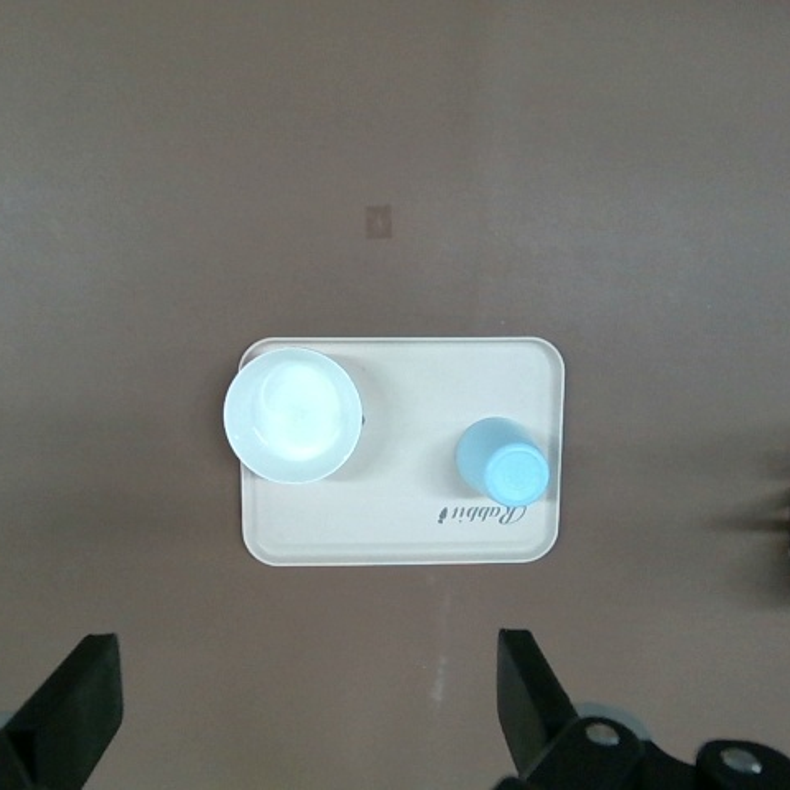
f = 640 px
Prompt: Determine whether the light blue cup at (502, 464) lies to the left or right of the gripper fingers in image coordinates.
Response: Right

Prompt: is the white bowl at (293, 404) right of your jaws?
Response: No

